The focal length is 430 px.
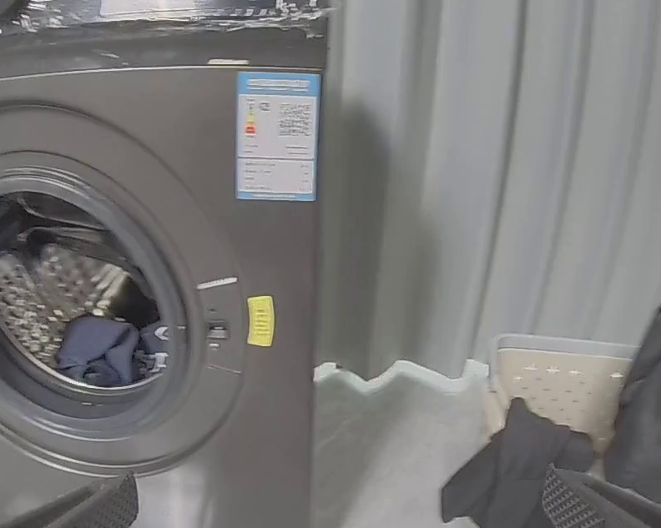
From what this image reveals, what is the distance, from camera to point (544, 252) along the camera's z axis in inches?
40.80

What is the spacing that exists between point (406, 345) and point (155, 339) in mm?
751

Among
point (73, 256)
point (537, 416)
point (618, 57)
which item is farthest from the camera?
point (618, 57)

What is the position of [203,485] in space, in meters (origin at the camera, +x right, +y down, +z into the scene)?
(-0.166, 0.288, 0.515)

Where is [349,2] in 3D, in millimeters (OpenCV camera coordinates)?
(41, -581, 870)

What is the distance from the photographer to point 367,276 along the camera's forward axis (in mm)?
1046

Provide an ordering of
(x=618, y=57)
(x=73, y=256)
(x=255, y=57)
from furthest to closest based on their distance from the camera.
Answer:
(x=618, y=57)
(x=73, y=256)
(x=255, y=57)

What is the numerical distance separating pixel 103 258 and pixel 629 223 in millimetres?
1274

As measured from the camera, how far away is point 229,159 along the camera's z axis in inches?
14.64

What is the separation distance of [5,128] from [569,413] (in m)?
0.939

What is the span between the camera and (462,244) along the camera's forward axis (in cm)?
104.3

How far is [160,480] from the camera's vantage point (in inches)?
20.18

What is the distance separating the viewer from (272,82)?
34.9 centimetres

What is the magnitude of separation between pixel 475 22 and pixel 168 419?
38.32 inches

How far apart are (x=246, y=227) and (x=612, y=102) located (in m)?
1.011

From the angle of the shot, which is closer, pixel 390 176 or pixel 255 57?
pixel 255 57

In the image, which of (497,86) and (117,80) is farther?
(497,86)

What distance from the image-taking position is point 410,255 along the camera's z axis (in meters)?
1.084

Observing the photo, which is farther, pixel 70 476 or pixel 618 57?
pixel 618 57

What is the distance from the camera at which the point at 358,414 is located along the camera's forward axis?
1.031 meters

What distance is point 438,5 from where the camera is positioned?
87.8 cm

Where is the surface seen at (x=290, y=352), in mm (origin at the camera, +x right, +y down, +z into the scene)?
(-41, 92, 443)

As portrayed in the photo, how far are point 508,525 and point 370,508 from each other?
14.17 inches
